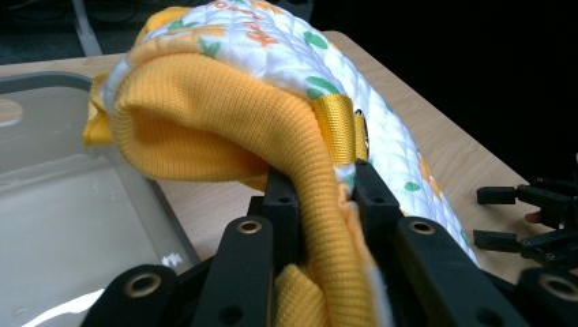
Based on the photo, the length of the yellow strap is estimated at 0.8 inches.
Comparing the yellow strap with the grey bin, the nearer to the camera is the yellow strap.
